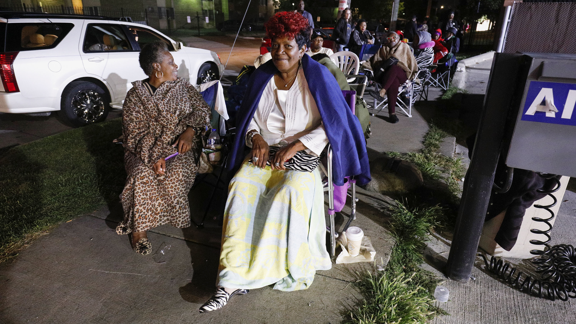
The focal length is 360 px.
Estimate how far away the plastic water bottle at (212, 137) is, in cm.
298.6
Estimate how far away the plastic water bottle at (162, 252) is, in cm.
274.4
